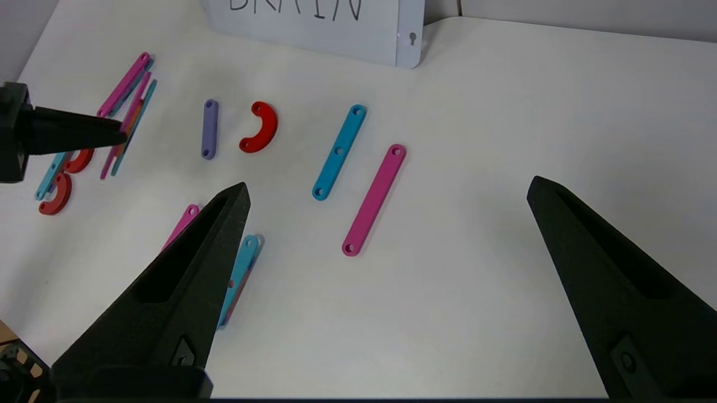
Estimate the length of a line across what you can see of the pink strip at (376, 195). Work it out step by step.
Real size ≈ 13.1 cm
Edge pixels: (347, 255), (401, 145)
Size in the image = √((401 − 347)² + (255 − 145)²) = 123 px
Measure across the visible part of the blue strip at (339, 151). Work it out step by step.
Real size ≈ 12.0 cm
Edge pixels: (317, 199), (361, 105)
Size in the image = √((361 − 317)² + (199 − 105)²) = 104 px
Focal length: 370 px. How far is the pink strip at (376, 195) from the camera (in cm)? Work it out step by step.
Distance = focal length × real size / size in the image = 370 × 13.1 / 123 = 39.4 cm
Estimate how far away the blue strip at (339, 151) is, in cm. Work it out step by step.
Distance = focal length × real size / size in the image = 370 × 12.0 / 104 = 42.7 cm
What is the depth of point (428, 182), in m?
0.38
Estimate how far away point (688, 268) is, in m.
0.28
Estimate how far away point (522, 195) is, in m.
0.34
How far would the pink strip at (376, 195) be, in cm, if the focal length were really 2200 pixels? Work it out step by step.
Distance = focal length × real size / size in the image = 2200 × 13.1 / 123 = 234.3 cm
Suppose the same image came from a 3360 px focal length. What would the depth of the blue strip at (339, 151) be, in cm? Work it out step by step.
Distance = focal length × real size / size in the image = 3360 × 12.0 / 104 = 387.7 cm
